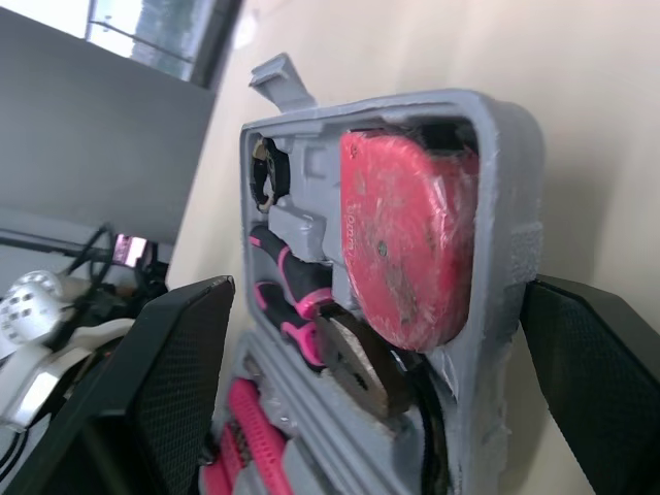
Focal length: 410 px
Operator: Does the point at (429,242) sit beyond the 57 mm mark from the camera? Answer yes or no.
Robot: Yes
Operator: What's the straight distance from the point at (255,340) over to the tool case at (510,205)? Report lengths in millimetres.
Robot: 174 mm
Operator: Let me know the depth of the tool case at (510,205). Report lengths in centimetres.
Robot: 7.8 cm
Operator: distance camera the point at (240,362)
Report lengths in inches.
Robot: 10.3 in
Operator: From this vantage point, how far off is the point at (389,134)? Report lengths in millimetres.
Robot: 102 mm
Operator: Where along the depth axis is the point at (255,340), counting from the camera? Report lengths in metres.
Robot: 0.223 m
